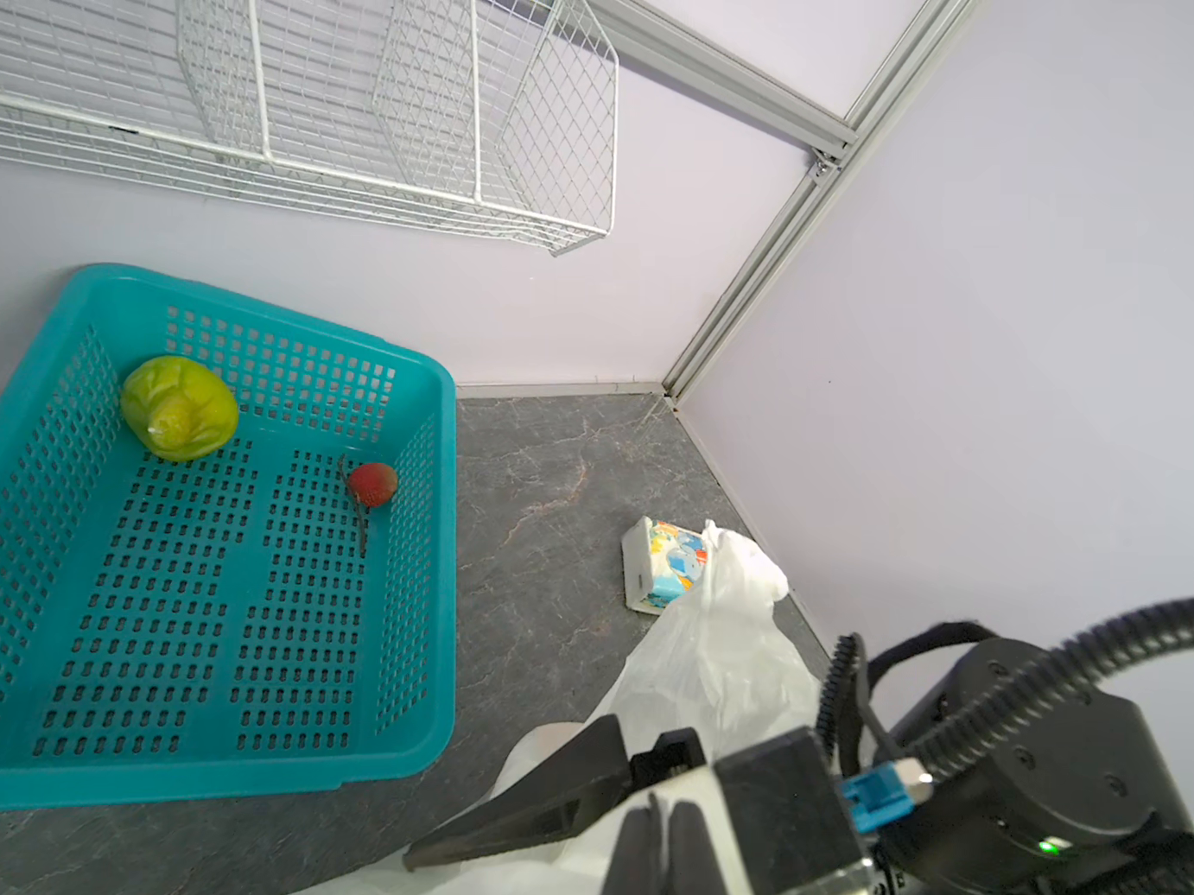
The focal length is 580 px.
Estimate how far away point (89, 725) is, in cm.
36.6
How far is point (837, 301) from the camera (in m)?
0.778
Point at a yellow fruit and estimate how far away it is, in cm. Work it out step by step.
Position in the image: (176, 397)
Opposite edges: (142, 442), (214, 375)
Size in the image = √((214 − 142)² + (442 − 375)²) = 98 px
Physical size ≈ 7.0 cm
Depth = focal length × physical size / size in the image = 580 × 7.0 / 98 = 41.4 cm
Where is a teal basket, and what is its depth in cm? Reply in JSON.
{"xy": [136, 631], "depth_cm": 40.2}
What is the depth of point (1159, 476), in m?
0.583
